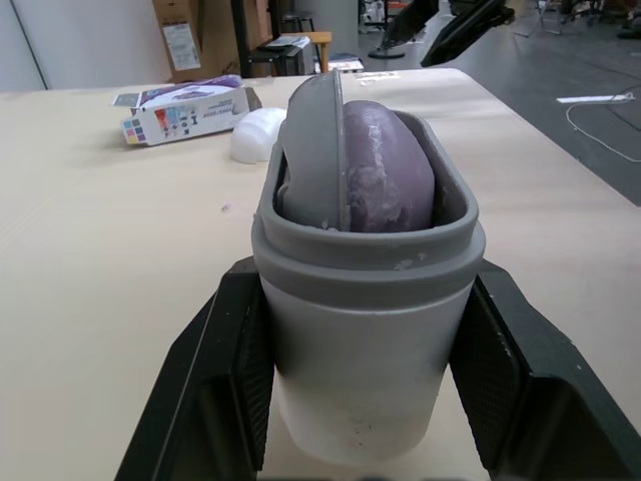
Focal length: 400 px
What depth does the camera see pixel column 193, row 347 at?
6.3 cm.
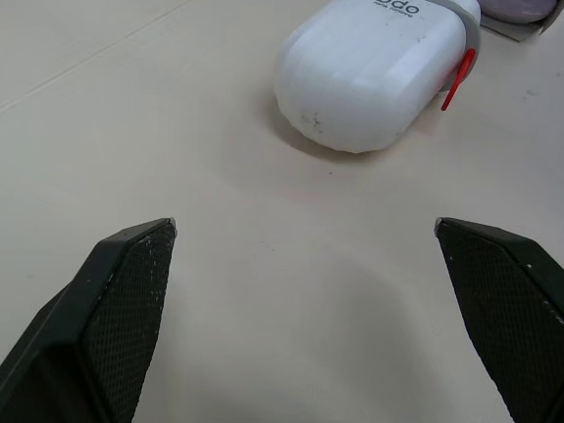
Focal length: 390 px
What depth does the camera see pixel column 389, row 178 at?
15.3 cm.
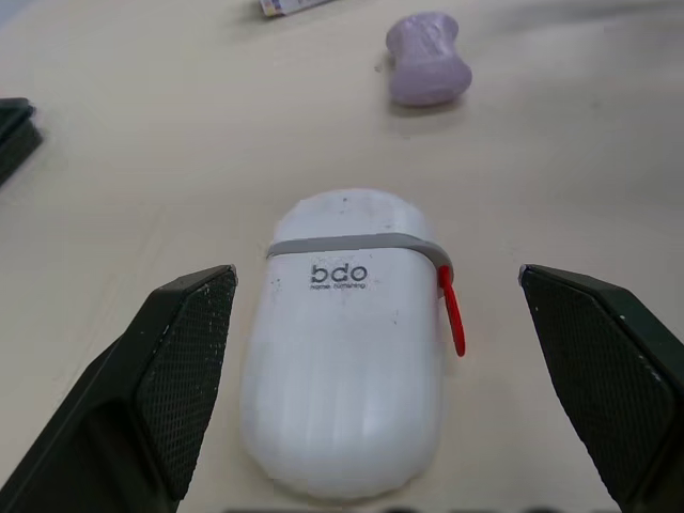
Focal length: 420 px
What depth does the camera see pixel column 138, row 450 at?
6.0 cm.
